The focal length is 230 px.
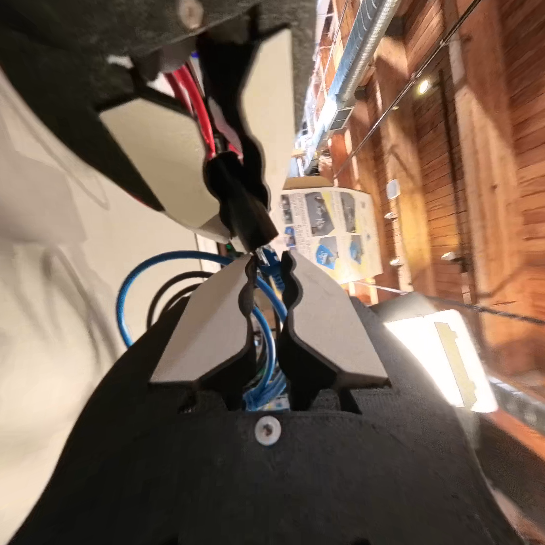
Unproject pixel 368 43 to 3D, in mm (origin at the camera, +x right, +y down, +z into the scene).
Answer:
(1187, -2832, 2825)

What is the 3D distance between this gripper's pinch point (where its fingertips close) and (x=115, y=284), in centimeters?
16.0

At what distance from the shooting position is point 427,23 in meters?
2.832

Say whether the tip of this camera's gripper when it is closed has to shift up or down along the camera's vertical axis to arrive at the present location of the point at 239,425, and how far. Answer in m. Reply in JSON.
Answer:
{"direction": "down", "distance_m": 0.043}

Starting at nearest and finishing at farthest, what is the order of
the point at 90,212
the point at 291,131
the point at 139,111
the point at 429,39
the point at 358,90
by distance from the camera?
the point at 139,111 < the point at 291,131 < the point at 90,212 < the point at 429,39 < the point at 358,90

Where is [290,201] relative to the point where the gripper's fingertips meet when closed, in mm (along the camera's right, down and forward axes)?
(51, -187, 487)

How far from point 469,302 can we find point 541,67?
231.1cm

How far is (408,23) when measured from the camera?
122.79 inches

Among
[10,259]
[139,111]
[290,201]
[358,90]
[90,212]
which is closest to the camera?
[139,111]

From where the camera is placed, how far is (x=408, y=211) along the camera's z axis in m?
3.383

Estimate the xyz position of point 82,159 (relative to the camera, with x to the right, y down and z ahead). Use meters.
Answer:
(-0.060, -0.036, 0.073)

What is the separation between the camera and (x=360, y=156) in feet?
14.923

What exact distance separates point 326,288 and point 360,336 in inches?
1.08

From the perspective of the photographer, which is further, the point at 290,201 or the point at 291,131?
the point at 290,201

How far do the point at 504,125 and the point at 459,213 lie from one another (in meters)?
0.968

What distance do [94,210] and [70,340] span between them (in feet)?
0.367

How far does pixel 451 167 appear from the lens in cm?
279.6

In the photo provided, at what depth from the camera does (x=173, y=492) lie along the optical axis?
41 mm

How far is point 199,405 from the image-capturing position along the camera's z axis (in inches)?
2.27

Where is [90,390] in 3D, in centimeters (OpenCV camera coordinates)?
(-13.2, 8.6, 16.6)

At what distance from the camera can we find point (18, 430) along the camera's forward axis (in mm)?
119

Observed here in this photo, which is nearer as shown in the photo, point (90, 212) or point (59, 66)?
point (59, 66)

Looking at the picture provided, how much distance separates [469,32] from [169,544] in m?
3.496

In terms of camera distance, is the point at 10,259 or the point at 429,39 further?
the point at 429,39

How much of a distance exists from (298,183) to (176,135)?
24.06 inches

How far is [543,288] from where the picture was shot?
6.845 feet

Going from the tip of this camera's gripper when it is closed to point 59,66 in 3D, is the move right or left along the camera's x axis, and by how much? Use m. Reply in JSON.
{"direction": "left", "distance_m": 0.052}
